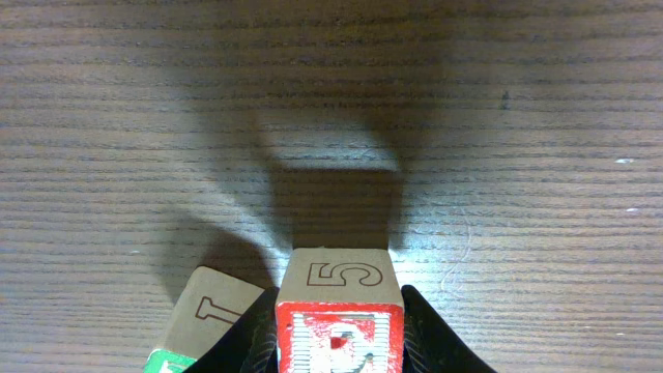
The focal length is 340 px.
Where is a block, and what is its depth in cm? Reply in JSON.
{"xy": [339, 300], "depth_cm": 7.6}
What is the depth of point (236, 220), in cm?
10.1
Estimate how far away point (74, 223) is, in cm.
10.3
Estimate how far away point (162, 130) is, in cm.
8.7
